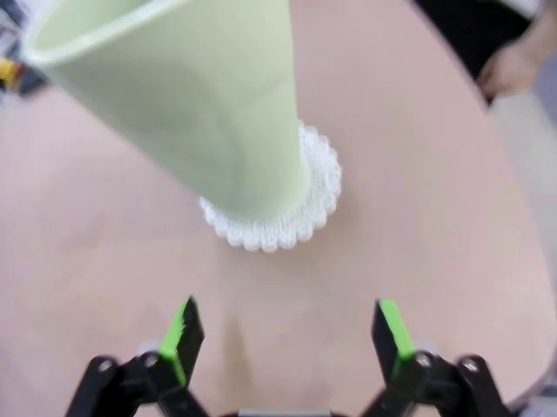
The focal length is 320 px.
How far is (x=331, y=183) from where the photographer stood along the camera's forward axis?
201mm

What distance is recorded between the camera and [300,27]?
0.262 metres

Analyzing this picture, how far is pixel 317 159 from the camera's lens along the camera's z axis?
209 mm

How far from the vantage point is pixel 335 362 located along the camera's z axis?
0.167m

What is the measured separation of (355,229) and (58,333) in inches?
9.70

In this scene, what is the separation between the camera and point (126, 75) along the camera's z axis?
6.3 cm

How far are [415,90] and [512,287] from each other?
0.161m

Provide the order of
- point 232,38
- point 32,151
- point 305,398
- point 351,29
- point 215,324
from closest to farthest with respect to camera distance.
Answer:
point 232,38, point 305,398, point 215,324, point 351,29, point 32,151

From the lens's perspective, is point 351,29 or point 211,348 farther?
point 351,29

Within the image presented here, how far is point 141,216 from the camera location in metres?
0.220

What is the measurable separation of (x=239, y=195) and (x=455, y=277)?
136mm

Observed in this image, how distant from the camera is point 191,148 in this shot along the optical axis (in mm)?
103

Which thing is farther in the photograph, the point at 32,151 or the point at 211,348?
the point at 32,151

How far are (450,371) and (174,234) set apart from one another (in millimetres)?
185

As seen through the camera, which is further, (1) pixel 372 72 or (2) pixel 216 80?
(1) pixel 372 72

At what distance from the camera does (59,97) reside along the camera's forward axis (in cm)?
30.5

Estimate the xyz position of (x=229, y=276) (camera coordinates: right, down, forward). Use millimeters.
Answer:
(-32, 37, 194)

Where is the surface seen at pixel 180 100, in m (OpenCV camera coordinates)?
(-0.027, -0.032, 0.079)

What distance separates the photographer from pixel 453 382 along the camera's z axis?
3.05 inches

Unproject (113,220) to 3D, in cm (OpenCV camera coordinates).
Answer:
(-13.1, 0.2, 22.4)

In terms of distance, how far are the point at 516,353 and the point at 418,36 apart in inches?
10.65

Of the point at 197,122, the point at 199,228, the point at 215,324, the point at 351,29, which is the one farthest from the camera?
the point at 351,29
